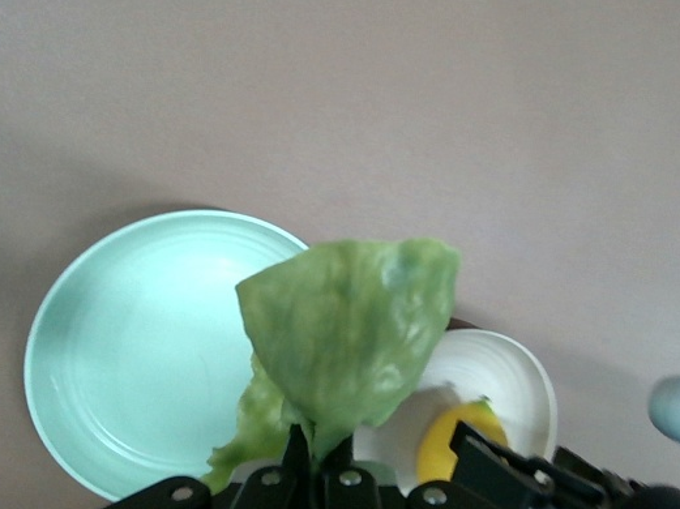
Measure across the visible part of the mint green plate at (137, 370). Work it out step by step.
Physical size ≈ 17.5 cm
Edge pixels: (91, 488), (197, 210)
Apparent size = √((197 - 91)² + (488 - 210)²) = 298 px
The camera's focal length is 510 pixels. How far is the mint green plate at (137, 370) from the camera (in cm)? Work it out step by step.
Distance from the camera = focal length × physical size / apparent size = 510 × 17.5 / 298 = 29.9 cm
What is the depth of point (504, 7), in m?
0.350
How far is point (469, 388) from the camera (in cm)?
36.8
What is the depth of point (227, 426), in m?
0.324
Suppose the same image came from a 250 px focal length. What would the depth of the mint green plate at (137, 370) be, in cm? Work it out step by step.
Distance from the camera = focal length × physical size / apparent size = 250 × 17.5 / 298 = 14.7 cm
